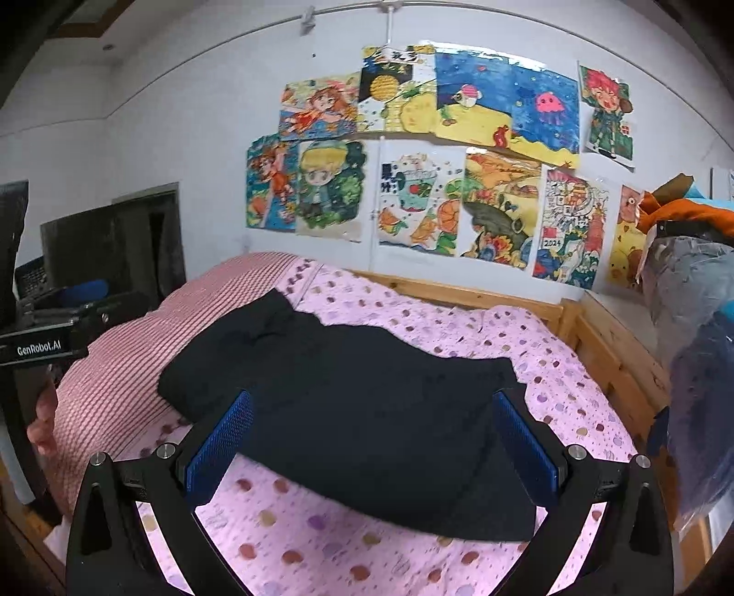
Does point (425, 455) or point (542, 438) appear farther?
point (425, 455)

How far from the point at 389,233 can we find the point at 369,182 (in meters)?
0.183

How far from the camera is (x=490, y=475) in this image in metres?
0.256

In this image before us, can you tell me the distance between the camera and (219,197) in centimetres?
103.2

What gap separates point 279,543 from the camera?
0.690ft

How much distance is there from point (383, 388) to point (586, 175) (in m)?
0.899

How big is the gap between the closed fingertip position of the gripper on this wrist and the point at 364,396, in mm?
231

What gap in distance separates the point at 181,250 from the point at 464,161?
134.4 cm

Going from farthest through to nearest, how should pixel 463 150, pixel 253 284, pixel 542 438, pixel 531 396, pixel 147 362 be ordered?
pixel 463 150 → pixel 253 284 → pixel 531 396 → pixel 147 362 → pixel 542 438

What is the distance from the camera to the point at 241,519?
0.225 metres

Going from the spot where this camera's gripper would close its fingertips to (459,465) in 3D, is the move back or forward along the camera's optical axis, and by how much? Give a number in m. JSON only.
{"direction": "forward", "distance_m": 0.142}

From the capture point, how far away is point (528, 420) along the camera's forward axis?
0.080 meters

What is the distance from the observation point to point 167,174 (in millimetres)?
1063

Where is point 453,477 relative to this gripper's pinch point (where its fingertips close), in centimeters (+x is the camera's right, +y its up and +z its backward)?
(9.1, -14.6, -13.1)

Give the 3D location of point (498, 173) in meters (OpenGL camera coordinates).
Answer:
(0.394, 0.414, -0.728)

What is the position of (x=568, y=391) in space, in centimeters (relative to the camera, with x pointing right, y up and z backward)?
(37.5, -15.5, -42.1)

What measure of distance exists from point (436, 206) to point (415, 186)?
0.300 feet

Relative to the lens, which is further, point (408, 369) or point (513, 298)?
point (513, 298)

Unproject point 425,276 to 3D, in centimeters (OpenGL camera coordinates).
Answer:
(18.6, 11.0, -93.1)

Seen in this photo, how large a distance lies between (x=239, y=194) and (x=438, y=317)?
35.46 inches

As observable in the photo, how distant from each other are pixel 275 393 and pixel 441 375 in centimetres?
23.1

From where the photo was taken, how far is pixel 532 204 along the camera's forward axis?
732 millimetres

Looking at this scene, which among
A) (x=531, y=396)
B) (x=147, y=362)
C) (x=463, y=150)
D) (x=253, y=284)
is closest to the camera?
(x=147, y=362)

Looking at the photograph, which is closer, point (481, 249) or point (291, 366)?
point (291, 366)

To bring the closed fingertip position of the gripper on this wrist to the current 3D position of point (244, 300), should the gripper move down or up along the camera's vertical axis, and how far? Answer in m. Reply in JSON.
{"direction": "up", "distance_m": 0.054}

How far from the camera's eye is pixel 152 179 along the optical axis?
1.098 metres

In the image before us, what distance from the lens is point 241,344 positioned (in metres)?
0.406
